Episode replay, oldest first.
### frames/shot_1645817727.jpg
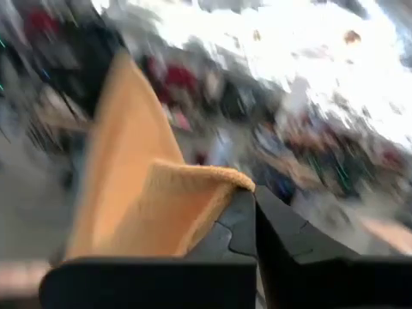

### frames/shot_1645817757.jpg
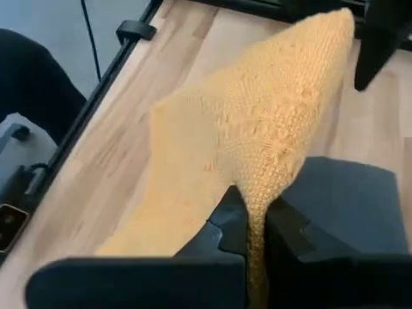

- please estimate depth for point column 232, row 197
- 0.3 feet
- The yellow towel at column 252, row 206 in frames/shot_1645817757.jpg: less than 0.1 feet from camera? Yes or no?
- no
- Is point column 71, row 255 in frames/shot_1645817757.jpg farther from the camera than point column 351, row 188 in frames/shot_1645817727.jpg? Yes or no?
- no
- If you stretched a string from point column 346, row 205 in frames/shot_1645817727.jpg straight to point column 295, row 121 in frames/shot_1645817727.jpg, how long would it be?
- 4.8 feet
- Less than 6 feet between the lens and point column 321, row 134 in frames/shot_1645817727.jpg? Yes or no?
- no
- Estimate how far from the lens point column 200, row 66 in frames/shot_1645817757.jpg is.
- 1.4 feet
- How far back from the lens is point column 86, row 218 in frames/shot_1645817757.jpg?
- 1.1 feet
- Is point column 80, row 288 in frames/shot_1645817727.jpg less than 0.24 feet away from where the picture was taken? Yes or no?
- yes
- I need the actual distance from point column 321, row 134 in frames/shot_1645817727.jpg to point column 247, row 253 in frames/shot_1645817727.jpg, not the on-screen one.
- 14.1 feet
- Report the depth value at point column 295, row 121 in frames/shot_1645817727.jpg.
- 13.3 feet
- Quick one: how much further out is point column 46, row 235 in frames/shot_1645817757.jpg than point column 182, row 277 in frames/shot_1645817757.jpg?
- 0.9 feet
